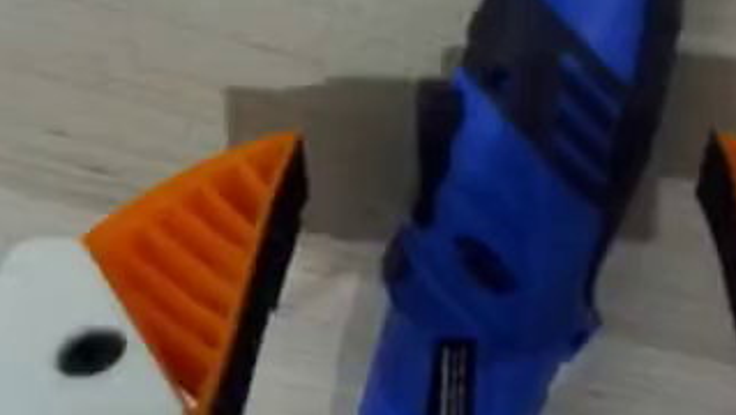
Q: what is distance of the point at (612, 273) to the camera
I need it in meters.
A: Maybe 0.231 meters.
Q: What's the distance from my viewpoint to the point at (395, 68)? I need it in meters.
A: 0.215 meters from the camera.
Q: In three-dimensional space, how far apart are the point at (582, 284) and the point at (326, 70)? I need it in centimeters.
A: Looks like 8.4 centimeters.
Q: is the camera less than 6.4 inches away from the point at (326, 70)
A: No.
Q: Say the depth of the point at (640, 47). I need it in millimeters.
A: Depth: 168 millimeters.
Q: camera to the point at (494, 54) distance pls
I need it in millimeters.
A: 175 millimeters.
